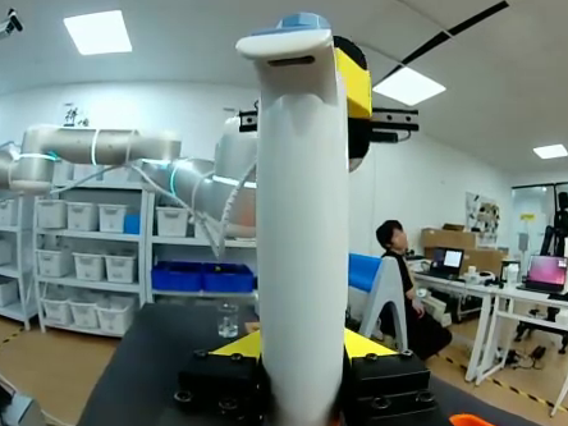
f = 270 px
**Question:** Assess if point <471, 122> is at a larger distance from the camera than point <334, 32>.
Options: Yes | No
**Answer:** Yes

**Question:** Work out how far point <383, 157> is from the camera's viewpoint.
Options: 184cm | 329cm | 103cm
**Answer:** 329cm

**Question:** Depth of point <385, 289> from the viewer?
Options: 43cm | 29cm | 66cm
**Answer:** 43cm

